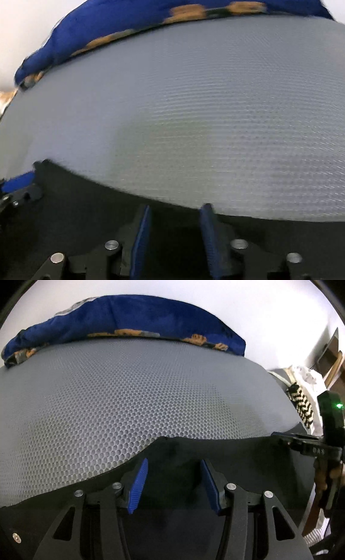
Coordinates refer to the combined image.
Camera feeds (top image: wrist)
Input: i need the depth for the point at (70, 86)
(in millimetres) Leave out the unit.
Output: 302
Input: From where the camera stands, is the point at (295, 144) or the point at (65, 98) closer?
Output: point at (295, 144)
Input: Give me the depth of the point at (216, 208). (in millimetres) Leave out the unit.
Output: 121
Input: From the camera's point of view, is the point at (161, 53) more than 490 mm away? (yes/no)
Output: No.
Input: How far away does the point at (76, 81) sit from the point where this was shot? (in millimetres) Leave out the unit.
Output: 303
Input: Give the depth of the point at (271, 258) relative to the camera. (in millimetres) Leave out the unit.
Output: 59
